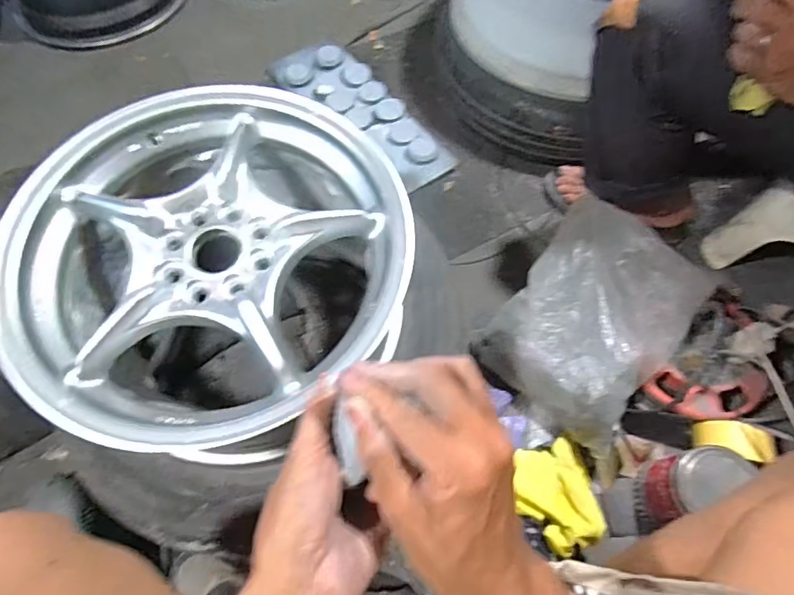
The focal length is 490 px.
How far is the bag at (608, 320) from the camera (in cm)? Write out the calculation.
Edge pixels: (662, 238), (537, 412)
Physical span: about 30.9 cm
Span in the image = sqrt((662 - 537)^2 + (412 - 238)^2) = 214 px
Distance from the camera = focal length * physical span / span in the image = 490 * 30.9 / 214 = 70.8 cm
